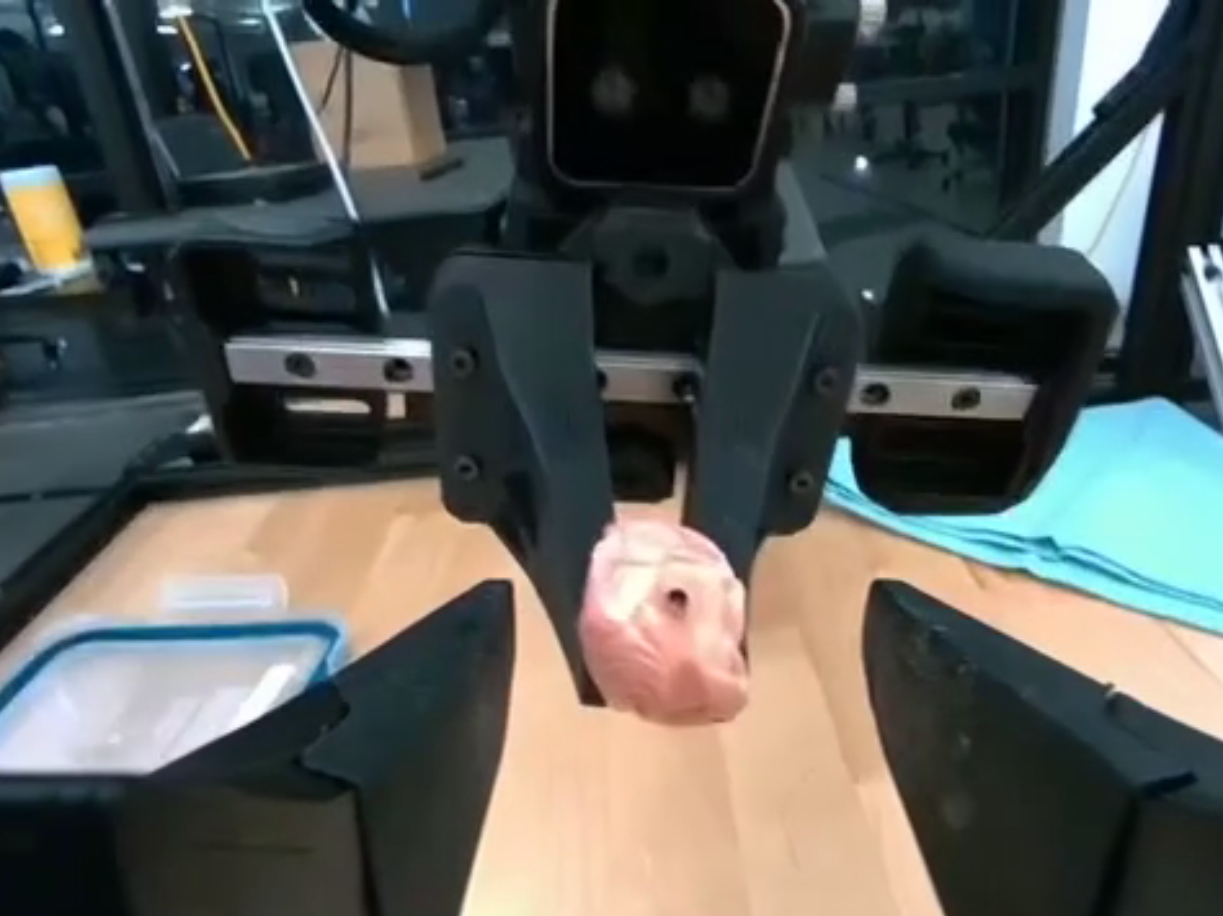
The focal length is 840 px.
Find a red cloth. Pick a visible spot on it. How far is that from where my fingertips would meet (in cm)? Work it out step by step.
Where the fingertips would meet: pixel (697, 618), depth: about 11.0 cm
Red cloth: pixel (659, 628), depth: about 10.6 cm
Forward = object depth - fingertip depth = 10.6 - 11.0 = -0.4 cm
Right of the fingertips: about -0.5 cm
Down from the fingertips: about 0.1 cm
Straight-line distance = sqrt(forward^2 + right^2 + down^2) = sqrt((-0.4)^2 + (-0.5)^2 + 0.1^2) = 0.6 cm
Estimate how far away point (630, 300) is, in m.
0.172
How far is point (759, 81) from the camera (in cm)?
15.8
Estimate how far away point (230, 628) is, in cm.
43.0
